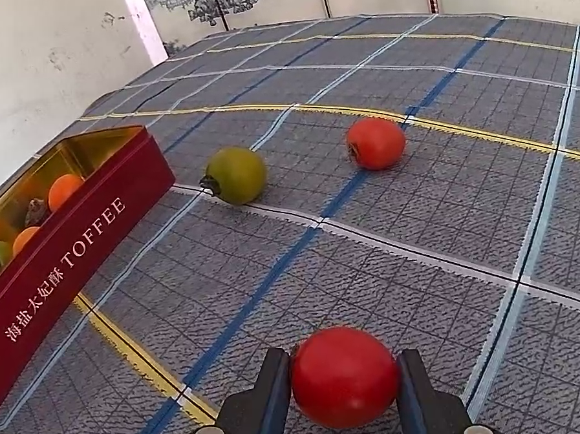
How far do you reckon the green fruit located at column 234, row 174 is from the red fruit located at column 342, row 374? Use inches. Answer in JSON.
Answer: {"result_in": 6.1}
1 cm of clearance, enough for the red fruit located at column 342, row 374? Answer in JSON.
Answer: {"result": false}
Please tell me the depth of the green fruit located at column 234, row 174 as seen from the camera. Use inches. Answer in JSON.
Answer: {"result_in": 8.7}
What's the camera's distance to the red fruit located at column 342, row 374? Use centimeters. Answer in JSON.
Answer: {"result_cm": 10.6}
